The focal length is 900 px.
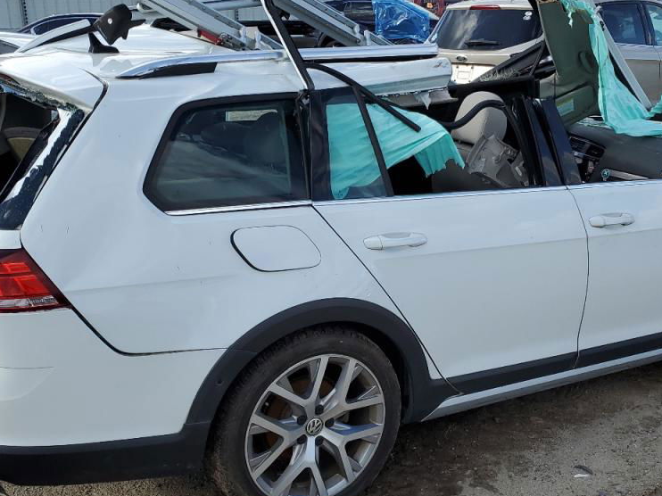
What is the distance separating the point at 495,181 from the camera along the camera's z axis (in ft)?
12.4

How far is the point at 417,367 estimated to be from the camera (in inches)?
132

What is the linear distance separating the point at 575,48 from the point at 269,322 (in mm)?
2440

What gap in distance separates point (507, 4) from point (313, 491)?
297 inches

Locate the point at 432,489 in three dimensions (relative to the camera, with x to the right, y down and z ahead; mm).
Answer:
(401, 955, 3515)

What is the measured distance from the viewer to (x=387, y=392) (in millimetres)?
3286

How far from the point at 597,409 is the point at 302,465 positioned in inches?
66.0

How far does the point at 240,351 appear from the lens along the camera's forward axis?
2947 millimetres

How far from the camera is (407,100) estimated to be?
4074mm

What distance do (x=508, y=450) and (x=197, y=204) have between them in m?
1.79

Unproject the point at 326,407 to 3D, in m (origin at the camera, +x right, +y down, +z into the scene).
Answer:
(-0.01, 0.57, 3.19)

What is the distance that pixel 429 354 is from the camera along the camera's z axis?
3.37m

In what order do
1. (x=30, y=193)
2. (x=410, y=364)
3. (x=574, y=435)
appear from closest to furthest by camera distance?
(x=30, y=193), (x=410, y=364), (x=574, y=435)

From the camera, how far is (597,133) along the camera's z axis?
475cm

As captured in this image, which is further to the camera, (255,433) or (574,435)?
(574,435)

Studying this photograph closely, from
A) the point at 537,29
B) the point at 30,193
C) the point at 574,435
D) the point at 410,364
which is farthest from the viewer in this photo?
the point at 537,29

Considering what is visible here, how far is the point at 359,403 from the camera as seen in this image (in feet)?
10.7

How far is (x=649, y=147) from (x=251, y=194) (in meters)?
2.39

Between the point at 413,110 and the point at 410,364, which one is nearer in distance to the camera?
the point at 410,364

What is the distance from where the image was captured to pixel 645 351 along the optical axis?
3.96 meters

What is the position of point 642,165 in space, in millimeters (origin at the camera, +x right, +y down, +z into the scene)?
(1568, -416, 4422)

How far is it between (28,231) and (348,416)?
1310 millimetres

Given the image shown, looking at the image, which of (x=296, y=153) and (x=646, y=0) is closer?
(x=296, y=153)
